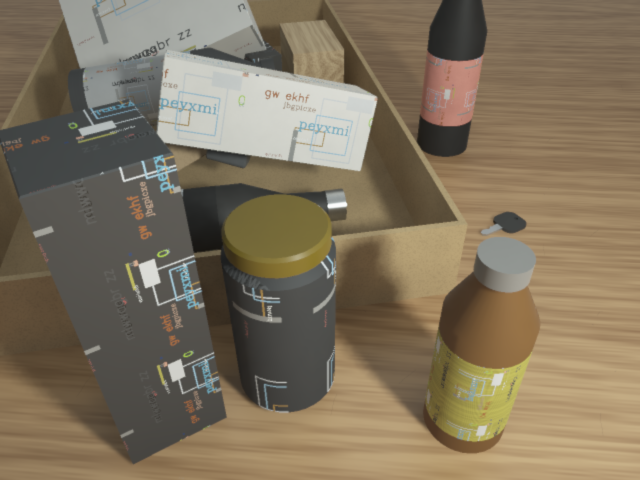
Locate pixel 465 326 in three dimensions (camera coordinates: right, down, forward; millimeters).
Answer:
(80, 48, 310)

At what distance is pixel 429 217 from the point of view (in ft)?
1.670

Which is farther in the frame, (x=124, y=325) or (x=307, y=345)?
(x=307, y=345)

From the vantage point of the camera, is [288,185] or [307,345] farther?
[288,185]

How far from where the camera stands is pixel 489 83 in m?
0.812

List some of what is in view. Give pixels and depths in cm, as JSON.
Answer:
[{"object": "bottle", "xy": [482, 348], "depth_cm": 30.6}]

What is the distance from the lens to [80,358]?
0.435 m

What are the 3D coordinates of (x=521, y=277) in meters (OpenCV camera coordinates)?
(0.103, 0.019, 0.288)

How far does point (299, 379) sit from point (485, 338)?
0.417ft

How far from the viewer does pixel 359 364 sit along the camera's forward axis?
428 millimetres

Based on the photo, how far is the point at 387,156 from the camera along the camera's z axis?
62.4 centimetres

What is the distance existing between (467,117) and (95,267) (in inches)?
18.90

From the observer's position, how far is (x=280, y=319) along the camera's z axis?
12.96 inches

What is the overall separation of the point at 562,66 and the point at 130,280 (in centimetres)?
79.1

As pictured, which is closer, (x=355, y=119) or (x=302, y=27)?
(x=355, y=119)

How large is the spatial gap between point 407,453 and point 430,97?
0.396 m

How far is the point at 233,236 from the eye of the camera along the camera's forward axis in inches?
12.59

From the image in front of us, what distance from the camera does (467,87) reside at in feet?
1.988
